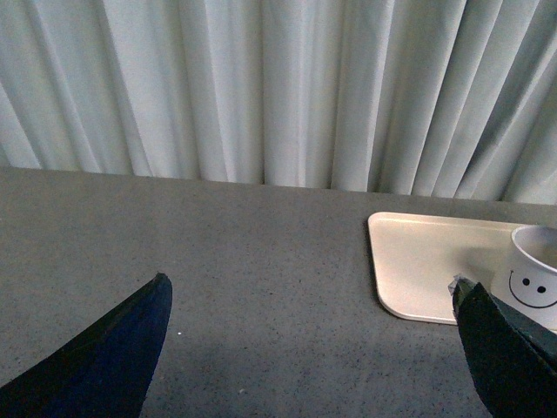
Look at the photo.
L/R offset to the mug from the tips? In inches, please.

I need to move sideways to line up with the mug, and the move is 10.1 in to the right.

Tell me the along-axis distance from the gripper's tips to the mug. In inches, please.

For the fingertips to be even with the mug, the arm must advance 8.1 in.

